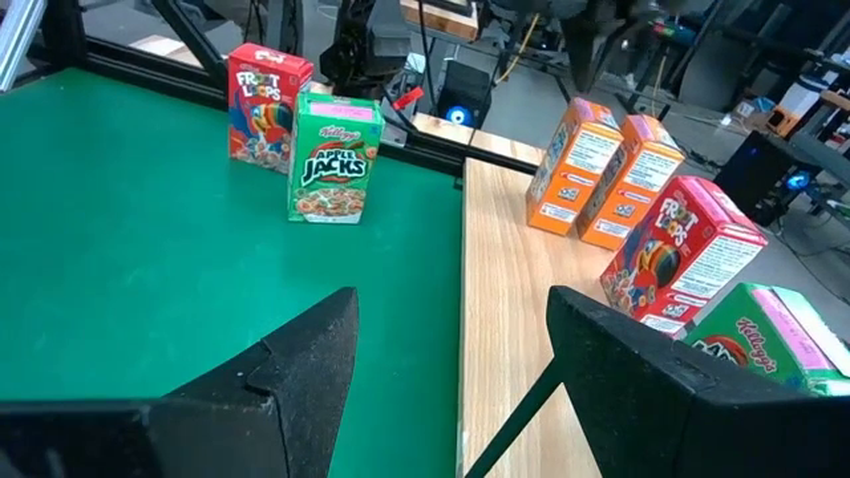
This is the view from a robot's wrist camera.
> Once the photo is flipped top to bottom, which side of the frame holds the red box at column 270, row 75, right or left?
Left
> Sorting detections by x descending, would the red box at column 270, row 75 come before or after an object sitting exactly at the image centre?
After
